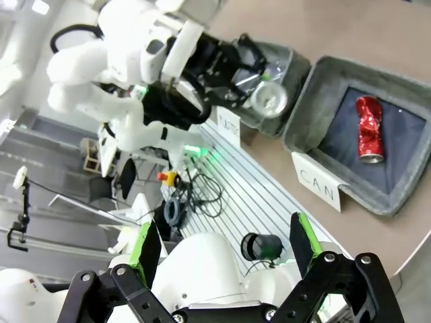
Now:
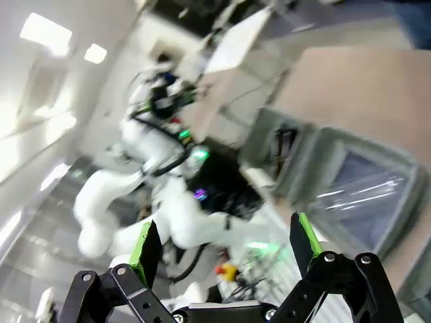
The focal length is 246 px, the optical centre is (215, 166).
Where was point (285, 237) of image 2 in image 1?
[215, 139]
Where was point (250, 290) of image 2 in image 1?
[187, 190]
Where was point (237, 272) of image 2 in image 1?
[176, 176]
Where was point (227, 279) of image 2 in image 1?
[168, 184]
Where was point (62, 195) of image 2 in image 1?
[10, 149]
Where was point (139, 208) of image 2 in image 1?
[84, 155]
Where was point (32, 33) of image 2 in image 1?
out of view
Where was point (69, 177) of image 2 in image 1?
[15, 131]
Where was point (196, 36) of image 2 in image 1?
out of view
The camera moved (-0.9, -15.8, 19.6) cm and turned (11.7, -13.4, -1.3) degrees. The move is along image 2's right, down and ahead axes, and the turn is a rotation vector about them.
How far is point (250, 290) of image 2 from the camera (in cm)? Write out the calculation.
Match in image 1: (187, 190)
Lens distortion: too large to triangulate
Estimated depth ≈ 88.8 cm
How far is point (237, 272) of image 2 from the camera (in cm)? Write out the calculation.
Match in image 1: (176, 176)
Lens distortion: too large to triangulate
Estimated depth ≈ 100.2 cm
